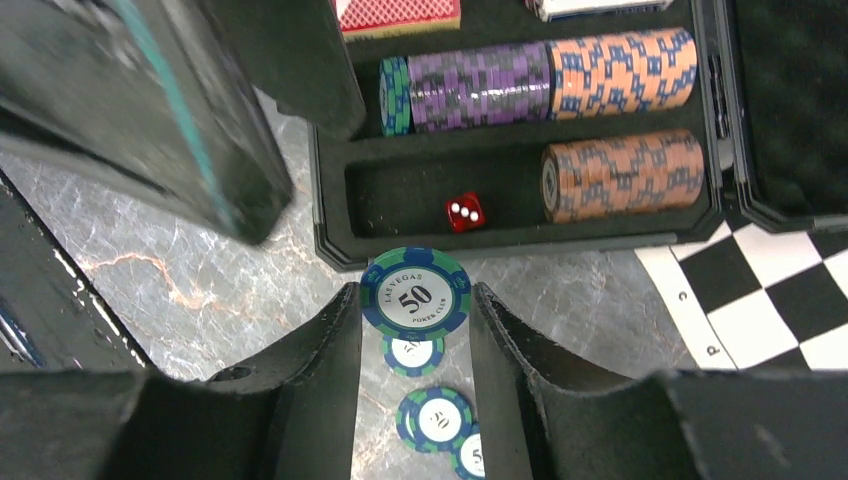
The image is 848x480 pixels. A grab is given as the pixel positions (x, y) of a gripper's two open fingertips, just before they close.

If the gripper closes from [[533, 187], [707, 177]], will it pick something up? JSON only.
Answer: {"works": true}

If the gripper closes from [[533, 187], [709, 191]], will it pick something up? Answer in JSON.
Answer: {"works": true}

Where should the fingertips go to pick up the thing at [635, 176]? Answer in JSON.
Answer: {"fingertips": [[532, 189], [708, 162]]}

